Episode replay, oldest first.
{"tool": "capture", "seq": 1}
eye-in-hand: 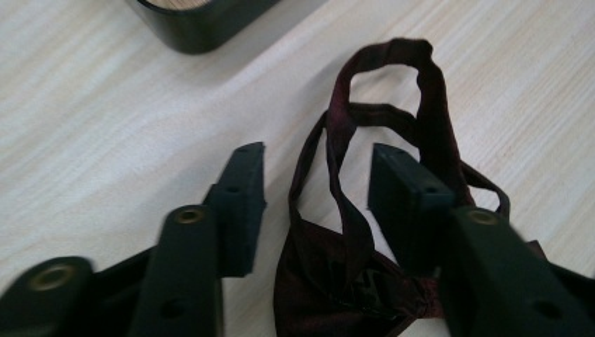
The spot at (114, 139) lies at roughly 125 millimetres from the camera.
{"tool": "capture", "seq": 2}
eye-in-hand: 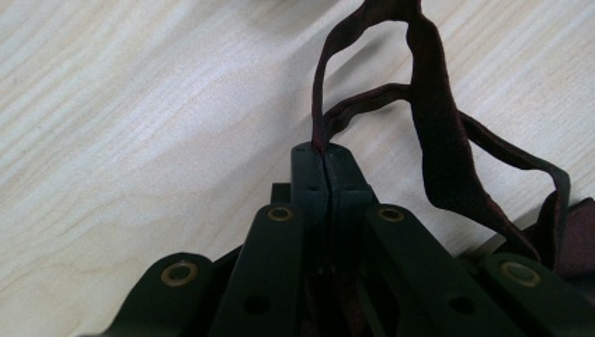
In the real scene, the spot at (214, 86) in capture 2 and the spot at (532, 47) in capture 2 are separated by 122 millimetres, point to point.
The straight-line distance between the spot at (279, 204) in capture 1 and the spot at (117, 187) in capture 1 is 66 millimetres.
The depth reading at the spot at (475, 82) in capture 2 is 116 millimetres.
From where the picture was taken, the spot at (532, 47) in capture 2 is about 115 millimetres away.
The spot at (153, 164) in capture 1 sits 125 millimetres from the camera.
